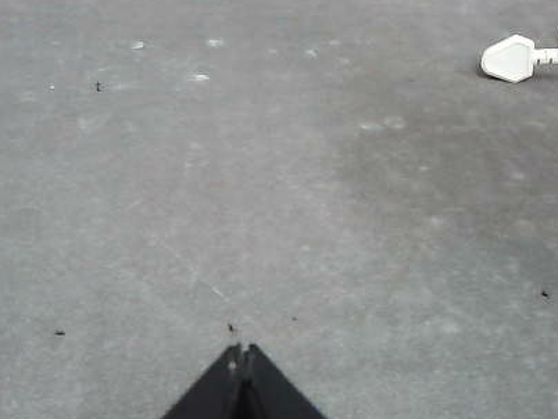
Query: Does the white plug near [507, 60] measure wider than 0.016 m across?
[A] Yes
[B] No
Result: A
